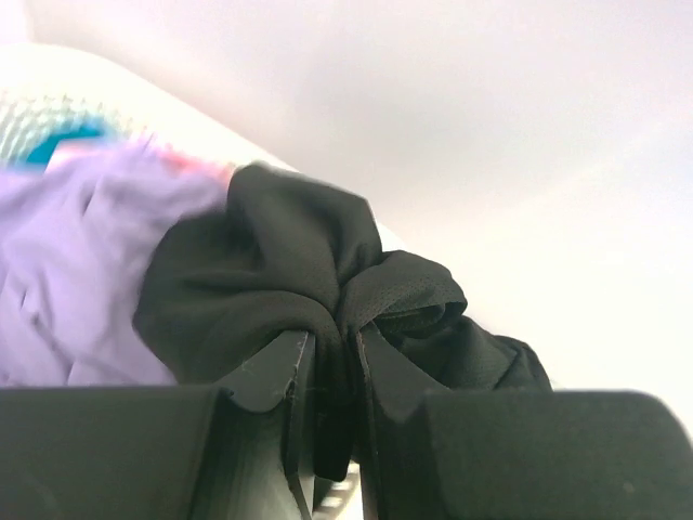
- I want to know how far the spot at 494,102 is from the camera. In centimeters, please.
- Its depth is about 24.6 centimeters.
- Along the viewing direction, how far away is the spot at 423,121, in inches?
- Its depth is about 10.8 inches.
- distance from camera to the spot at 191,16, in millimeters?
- 273 millimeters or so.
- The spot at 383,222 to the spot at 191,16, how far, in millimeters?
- My estimate is 209 millimeters.
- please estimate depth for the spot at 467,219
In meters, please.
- Depth: 0.332 meters.
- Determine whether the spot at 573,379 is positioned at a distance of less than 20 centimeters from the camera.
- No.
